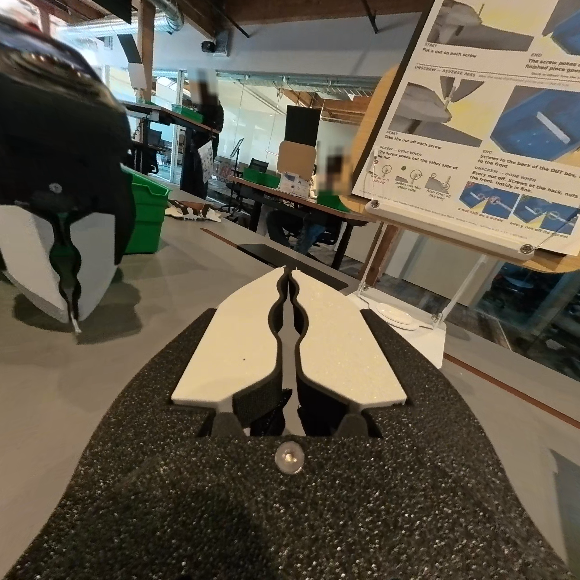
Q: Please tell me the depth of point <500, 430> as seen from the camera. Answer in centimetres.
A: 24.1 cm
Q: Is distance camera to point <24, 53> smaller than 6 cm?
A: no
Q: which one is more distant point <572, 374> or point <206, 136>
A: point <206, 136>
